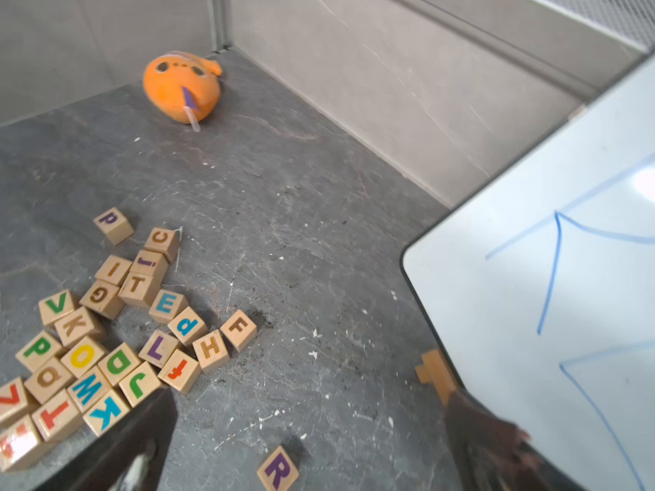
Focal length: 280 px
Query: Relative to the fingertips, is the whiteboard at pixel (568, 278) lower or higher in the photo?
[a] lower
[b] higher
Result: b
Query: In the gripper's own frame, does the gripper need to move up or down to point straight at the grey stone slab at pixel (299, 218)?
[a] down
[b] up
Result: a
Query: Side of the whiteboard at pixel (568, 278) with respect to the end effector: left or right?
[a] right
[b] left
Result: a
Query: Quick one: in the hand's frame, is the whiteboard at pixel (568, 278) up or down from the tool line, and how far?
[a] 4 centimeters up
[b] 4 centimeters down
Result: b
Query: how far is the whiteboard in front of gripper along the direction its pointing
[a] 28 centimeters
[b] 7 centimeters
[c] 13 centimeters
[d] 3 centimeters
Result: c
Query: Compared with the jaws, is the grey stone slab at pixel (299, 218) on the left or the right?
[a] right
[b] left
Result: b
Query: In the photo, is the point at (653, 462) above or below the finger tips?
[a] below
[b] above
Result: a
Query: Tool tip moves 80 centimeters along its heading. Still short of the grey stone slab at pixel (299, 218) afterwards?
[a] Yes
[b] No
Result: b
